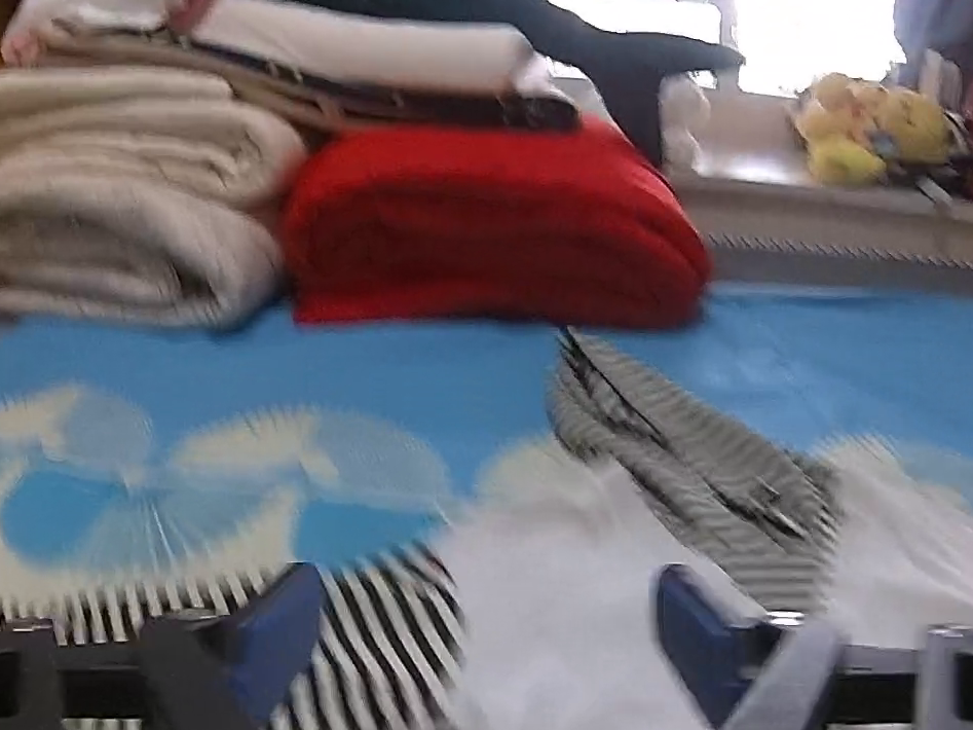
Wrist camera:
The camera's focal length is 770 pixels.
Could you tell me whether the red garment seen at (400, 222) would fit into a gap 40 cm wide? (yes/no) yes
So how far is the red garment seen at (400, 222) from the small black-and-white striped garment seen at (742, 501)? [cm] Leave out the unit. 55.7
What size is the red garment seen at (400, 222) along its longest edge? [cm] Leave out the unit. 53.1
